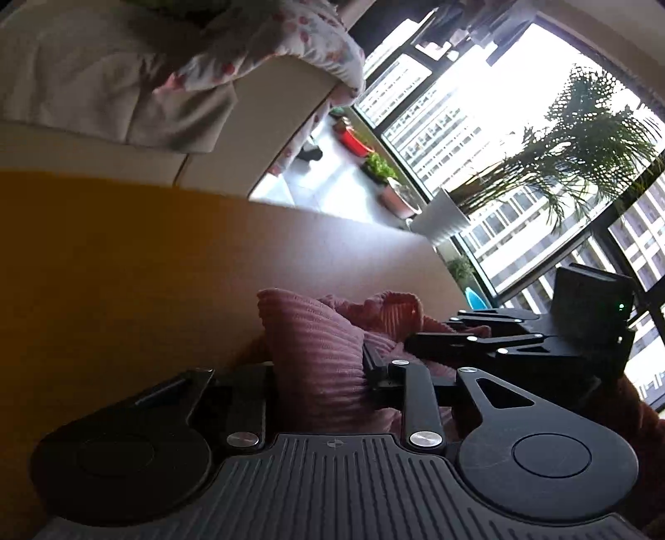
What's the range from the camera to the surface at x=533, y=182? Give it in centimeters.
165.2
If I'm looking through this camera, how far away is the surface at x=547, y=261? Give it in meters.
1.738
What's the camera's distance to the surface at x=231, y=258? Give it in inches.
7.1
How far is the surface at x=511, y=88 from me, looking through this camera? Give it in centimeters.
175.6
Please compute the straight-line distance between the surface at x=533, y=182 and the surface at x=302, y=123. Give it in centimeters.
167.1
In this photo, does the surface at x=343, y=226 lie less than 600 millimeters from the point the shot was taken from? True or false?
True
